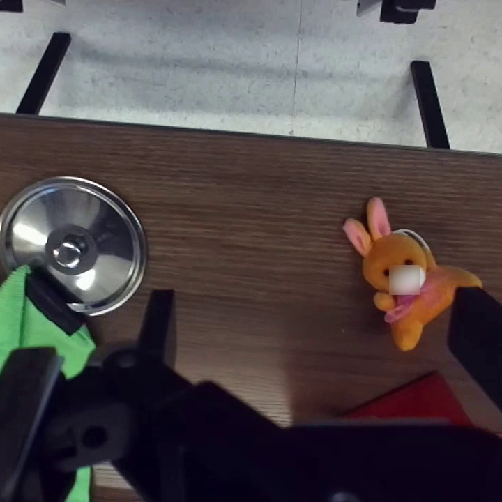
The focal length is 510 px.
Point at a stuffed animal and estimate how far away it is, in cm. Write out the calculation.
Location: (392, 252)
Edges: (354, 219), (439, 314)
Apparent size = √((439 - 354)² + (314 - 219)²) = 127 px
True size ≈ 7.9 cm
Distance from the camera = focal length × true size / apparent size = 510 × 7.9 / 127 = 31.7 cm
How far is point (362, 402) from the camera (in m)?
0.37
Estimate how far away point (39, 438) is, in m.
0.09
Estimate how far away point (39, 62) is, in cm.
98.6
